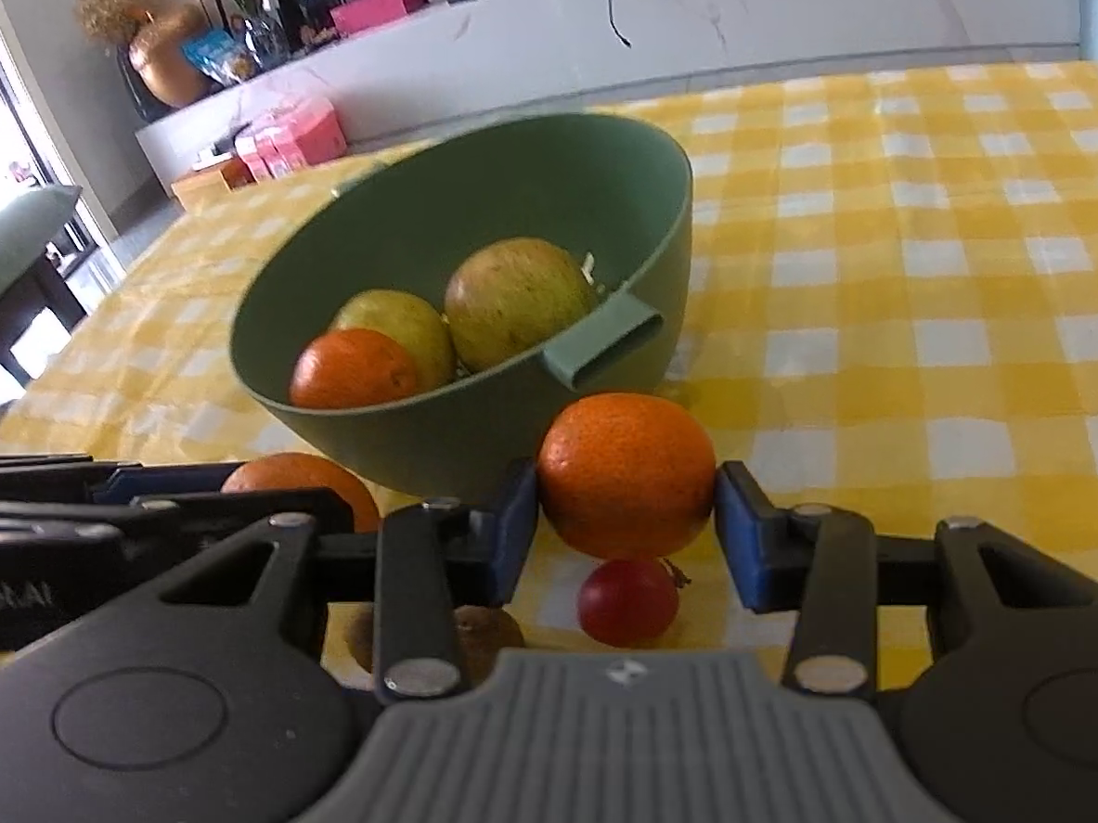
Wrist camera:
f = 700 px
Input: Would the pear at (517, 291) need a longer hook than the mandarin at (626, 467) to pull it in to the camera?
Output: yes
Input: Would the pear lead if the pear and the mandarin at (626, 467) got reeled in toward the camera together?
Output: no
